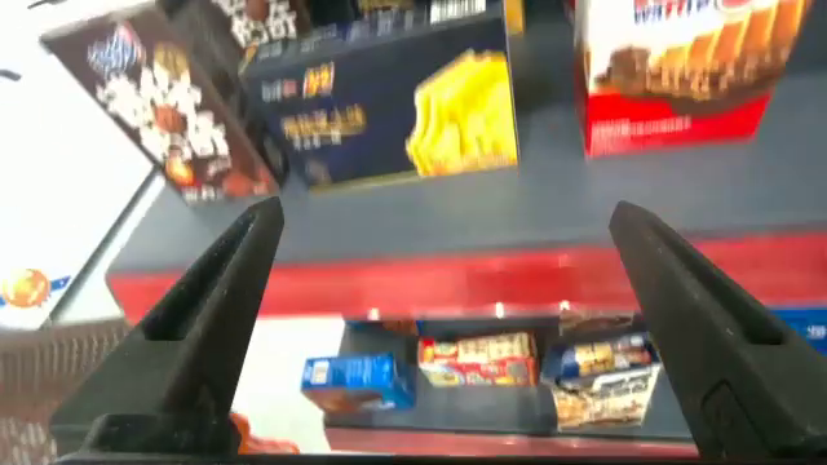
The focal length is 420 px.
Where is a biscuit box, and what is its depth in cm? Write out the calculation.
Position in the image: (359, 382)
Endpoints: (301, 387), (413, 381)
Apparent size = sqrt((413 - 301)**2 + (387 - 381)**2) = 112 px
Physical size ~ 16.4 cm
Depth = focal length * physical size / apparent size = 420 * 16.4 / 112 = 61.5 cm
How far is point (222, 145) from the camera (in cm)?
31.5
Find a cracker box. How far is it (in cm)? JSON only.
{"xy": [681, 58], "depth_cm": 22.0}
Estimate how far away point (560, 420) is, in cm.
51.2
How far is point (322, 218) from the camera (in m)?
0.32
